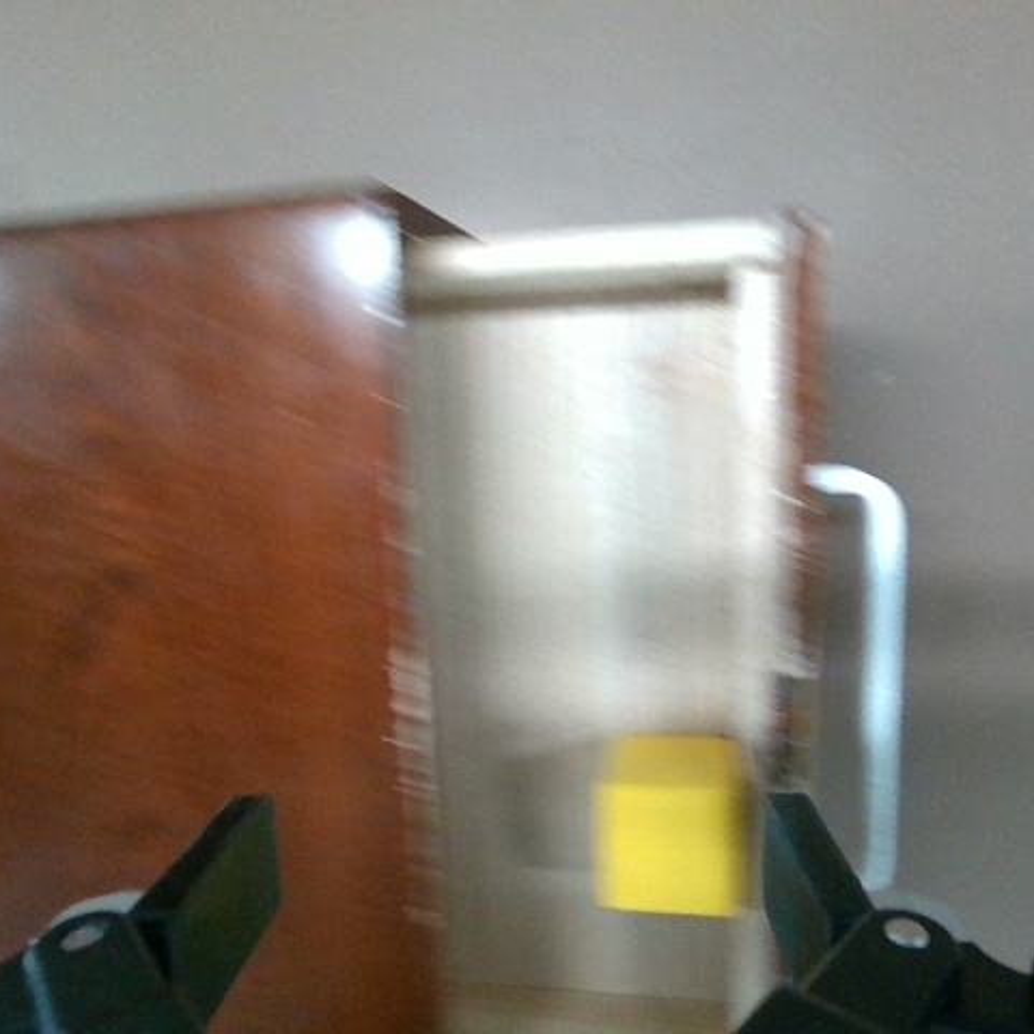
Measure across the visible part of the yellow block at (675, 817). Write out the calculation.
Actual size ≈ 5.9 cm
Edge pixels: (675, 733), (675, 914)
Apparent size = 914 − 733 = 181 px
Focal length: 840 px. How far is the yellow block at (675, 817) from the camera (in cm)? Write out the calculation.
Depth = focal length × actual size / apparent size = 840 × 5.9 / 181 = 27.4 cm
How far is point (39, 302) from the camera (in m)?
0.27
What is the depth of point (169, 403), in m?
0.27
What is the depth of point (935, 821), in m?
0.45
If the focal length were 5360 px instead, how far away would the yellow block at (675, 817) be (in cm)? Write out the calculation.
Depth = focal length × actual size / apparent size = 5360 × 5.9 / 181 = 174.7 cm
